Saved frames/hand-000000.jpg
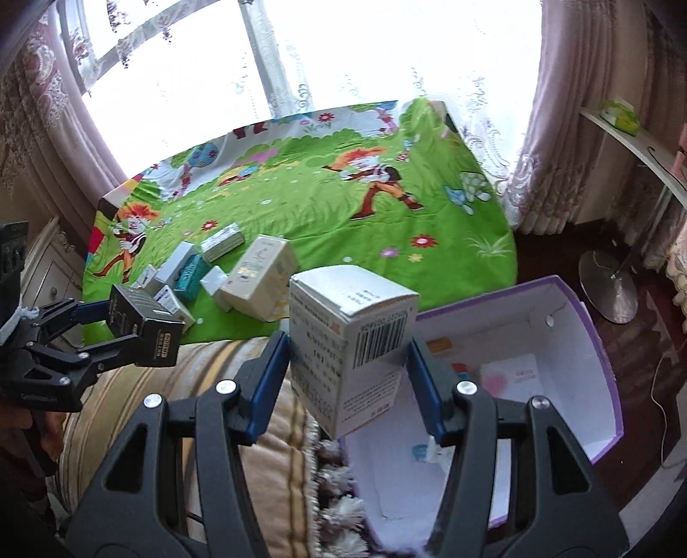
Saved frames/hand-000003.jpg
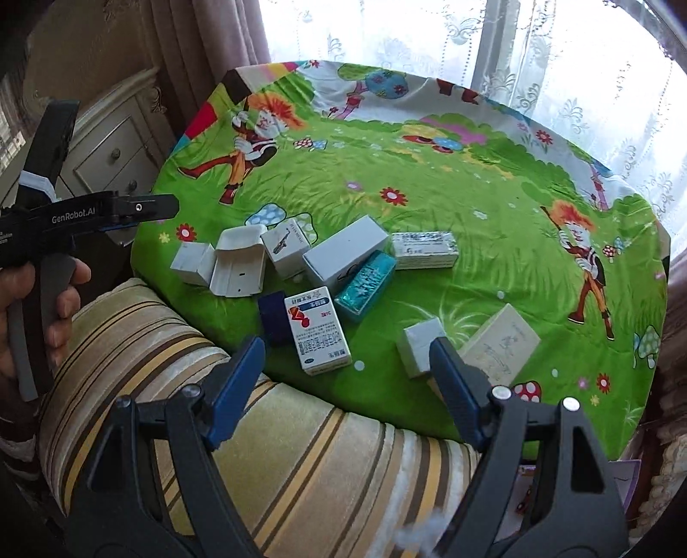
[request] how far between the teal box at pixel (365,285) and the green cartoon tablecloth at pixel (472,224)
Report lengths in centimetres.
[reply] 18.8 centimetres
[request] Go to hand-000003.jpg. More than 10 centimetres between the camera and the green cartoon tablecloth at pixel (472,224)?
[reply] yes
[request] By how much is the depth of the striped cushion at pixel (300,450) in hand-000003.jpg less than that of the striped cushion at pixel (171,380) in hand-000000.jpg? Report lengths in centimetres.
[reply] 4.6 centimetres
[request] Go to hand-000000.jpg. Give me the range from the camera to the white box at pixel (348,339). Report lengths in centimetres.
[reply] 8.4 centimetres
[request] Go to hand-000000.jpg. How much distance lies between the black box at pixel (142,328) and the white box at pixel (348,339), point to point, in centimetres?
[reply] 14.7 centimetres
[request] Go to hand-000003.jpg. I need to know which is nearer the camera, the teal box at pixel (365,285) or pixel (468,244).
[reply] the teal box at pixel (365,285)
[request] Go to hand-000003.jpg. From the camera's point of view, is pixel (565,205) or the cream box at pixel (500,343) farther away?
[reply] pixel (565,205)
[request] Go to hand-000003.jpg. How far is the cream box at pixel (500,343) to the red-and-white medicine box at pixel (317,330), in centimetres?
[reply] 15.7 centimetres
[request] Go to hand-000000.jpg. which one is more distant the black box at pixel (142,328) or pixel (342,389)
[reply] the black box at pixel (142,328)
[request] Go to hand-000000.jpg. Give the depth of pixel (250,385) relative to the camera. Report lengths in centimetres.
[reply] 7.8 centimetres
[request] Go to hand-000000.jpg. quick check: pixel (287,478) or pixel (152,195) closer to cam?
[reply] pixel (287,478)
